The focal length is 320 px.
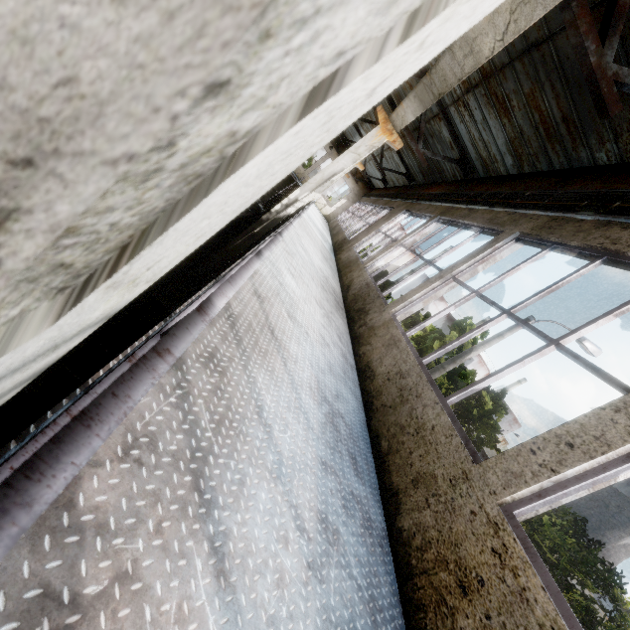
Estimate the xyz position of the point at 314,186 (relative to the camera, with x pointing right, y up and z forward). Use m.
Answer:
(-0.01, 3.87, 9.58)

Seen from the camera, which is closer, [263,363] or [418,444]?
[263,363]

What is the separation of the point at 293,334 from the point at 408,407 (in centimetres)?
162

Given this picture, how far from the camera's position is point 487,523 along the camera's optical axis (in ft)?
7.58

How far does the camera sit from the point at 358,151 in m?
9.22

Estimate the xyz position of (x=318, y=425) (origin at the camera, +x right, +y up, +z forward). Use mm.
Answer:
(30, -957, 2742)

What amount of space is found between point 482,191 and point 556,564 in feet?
52.1

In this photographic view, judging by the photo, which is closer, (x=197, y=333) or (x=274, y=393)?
(x=197, y=333)

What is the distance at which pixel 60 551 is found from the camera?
0.86m

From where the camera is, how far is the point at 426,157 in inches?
524

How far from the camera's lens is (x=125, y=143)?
293mm

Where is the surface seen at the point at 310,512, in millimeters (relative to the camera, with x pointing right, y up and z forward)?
(-27, -1204, 1939)

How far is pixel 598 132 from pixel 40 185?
776 cm

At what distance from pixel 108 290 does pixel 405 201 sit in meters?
15.6

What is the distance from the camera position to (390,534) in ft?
8.79

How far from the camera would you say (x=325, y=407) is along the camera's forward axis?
3.11 metres

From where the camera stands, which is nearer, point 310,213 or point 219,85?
point 219,85

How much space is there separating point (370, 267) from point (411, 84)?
650 cm

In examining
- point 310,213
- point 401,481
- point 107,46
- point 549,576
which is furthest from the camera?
point 310,213

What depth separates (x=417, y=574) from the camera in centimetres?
232

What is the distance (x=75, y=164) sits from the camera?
0.98ft

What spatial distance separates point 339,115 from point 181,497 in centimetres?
141

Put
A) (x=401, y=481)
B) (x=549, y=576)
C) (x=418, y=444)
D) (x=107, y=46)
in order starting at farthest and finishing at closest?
(x=418, y=444)
(x=401, y=481)
(x=549, y=576)
(x=107, y=46)
